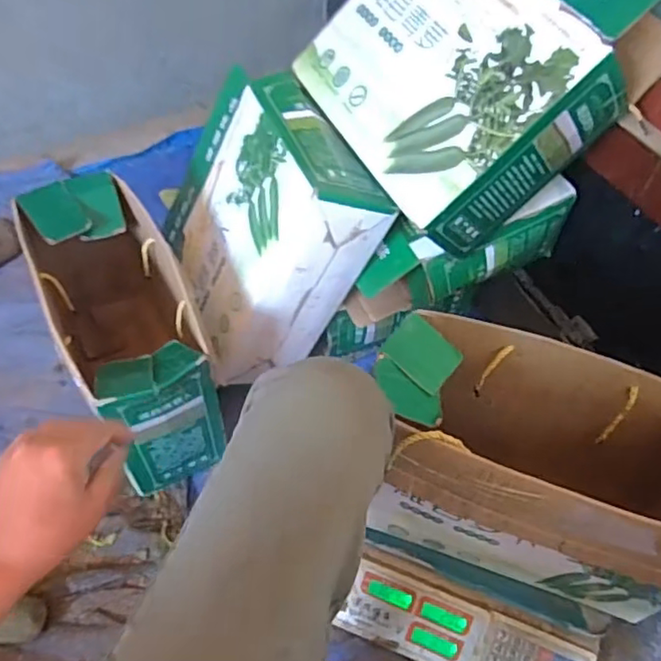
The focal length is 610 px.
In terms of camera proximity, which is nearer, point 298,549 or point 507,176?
point 298,549

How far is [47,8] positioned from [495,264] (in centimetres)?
87.0

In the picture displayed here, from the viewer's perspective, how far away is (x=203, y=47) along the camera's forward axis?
120.8cm

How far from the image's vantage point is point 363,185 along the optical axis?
0.76 metres

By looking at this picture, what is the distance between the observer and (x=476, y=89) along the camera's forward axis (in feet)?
2.23

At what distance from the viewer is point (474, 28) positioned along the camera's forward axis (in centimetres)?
69.1

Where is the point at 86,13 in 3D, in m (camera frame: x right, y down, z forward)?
(-0.424, -0.549, 1.101)

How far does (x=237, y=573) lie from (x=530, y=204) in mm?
662

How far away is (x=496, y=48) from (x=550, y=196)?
24.7 cm

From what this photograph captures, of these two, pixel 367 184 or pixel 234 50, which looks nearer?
pixel 367 184

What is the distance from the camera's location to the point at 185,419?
0.75m

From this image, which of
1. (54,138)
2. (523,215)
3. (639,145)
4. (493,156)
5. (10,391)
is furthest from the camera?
(54,138)

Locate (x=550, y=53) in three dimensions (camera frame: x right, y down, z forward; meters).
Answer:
(0.229, -0.286, 0.638)

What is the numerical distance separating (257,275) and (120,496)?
0.36 metres

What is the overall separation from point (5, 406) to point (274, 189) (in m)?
0.55

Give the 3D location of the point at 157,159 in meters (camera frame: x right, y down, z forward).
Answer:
(-0.341, -0.336, 1.233)

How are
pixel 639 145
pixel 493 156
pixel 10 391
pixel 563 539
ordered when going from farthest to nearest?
pixel 10 391 > pixel 639 145 > pixel 493 156 > pixel 563 539

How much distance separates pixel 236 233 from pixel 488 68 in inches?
14.77

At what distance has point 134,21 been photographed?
3.735 ft

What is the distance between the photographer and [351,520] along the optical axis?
0.41m

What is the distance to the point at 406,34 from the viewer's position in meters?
0.74

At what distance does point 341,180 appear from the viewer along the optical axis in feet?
2.42

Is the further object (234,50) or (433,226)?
(234,50)
